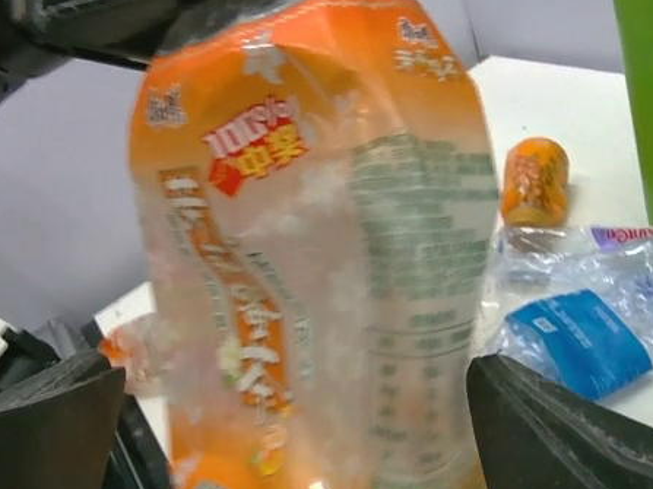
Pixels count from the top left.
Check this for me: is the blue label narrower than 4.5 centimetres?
No.
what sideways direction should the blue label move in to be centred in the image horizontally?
Left.
